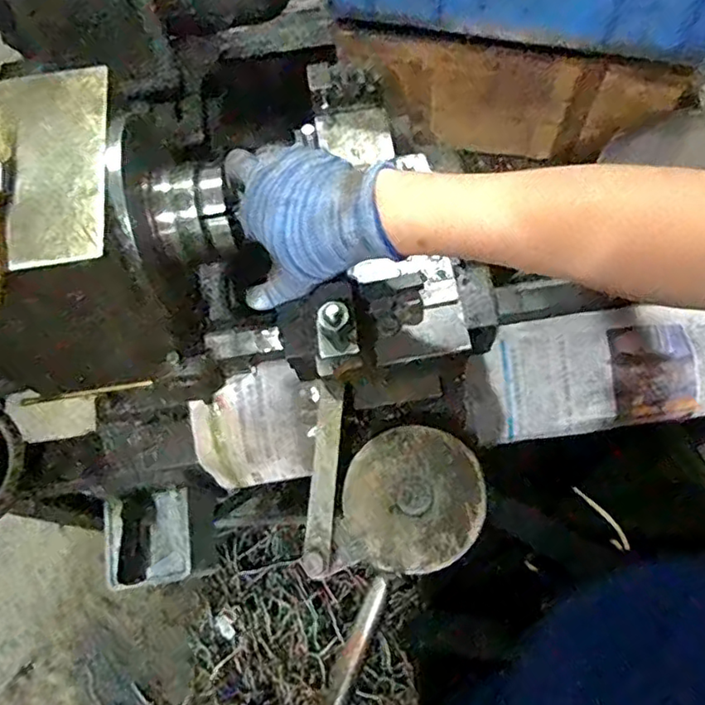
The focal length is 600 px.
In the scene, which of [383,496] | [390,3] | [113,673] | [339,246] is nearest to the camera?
[339,246]

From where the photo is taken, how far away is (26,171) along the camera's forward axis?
1.281 feet

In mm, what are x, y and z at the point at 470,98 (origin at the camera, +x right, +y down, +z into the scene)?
(130, -277, 647)

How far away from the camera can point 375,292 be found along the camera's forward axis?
1.454 ft

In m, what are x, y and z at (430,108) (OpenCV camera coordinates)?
(0.088, -0.273, 0.668)

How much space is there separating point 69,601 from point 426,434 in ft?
3.805

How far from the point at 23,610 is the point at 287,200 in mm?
1270

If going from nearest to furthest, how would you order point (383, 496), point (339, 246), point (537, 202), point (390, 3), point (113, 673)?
point (537, 202) → point (339, 246) → point (383, 496) → point (390, 3) → point (113, 673)

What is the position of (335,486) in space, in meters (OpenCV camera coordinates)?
(-0.011, 0.095, 0.427)

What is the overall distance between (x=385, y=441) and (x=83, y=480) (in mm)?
372

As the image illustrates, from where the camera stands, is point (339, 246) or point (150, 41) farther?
point (150, 41)

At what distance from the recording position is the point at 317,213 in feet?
1.200

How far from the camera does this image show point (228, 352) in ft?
1.753

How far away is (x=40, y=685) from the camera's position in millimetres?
1223

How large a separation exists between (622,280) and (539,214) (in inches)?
2.15

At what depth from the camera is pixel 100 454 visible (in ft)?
2.121

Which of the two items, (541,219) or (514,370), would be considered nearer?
(541,219)

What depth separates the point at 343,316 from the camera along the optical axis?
1.270ft

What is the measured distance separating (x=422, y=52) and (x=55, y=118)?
361mm

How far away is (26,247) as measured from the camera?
0.371 meters

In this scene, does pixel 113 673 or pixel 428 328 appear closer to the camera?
pixel 428 328

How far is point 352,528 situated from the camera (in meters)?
0.419

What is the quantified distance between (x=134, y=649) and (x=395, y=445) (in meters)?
1.065
